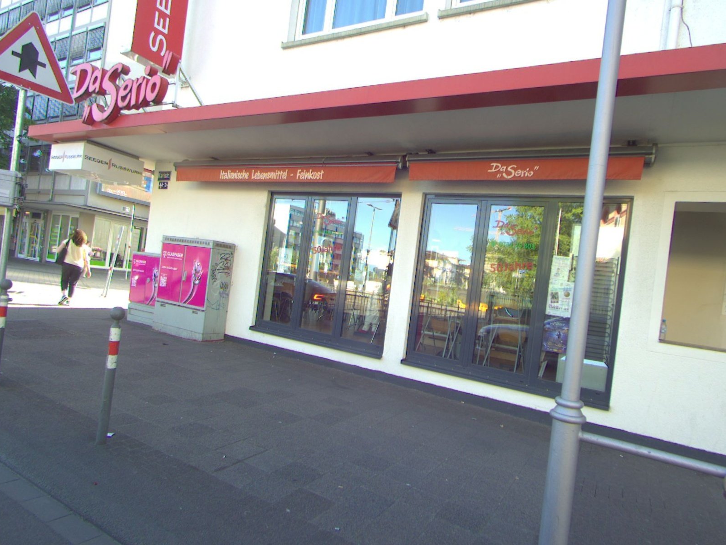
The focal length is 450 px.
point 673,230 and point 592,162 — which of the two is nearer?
point 592,162

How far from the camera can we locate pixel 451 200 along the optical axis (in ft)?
20.5

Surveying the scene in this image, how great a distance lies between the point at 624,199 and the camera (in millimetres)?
5145

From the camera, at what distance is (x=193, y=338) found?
315 inches

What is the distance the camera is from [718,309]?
609 cm

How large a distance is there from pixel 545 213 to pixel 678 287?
2.64 metres

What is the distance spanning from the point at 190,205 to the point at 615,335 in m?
7.78

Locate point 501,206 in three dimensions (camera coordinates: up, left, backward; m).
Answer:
(0.85, -1.88, -6.00)

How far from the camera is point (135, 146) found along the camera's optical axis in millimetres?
8658

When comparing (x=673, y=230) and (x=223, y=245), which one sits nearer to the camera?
(x=673, y=230)

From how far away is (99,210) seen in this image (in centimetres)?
2383

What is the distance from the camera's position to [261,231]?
26.4 feet

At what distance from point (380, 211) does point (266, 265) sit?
7683 mm

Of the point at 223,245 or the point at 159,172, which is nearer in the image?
the point at 223,245

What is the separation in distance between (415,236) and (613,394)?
124 inches

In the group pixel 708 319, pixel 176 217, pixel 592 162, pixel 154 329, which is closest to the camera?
pixel 592 162

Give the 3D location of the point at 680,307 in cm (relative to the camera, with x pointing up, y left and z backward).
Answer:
(-49, -464, -634)

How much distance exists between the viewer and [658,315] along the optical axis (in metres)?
4.81

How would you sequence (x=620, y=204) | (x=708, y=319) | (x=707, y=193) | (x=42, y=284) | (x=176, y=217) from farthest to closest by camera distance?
1. (x=42, y=284)
2. (x=176, y=217)
3. (x=708, y=319)
4. (x=620, y=204)
5. (x=707, y=193)

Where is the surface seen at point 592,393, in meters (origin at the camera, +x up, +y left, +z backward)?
(-1.37, -2.70, -5.11)

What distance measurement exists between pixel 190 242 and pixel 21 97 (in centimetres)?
382

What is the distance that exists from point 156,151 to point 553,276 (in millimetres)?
7457

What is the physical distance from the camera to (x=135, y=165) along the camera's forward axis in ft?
31.5
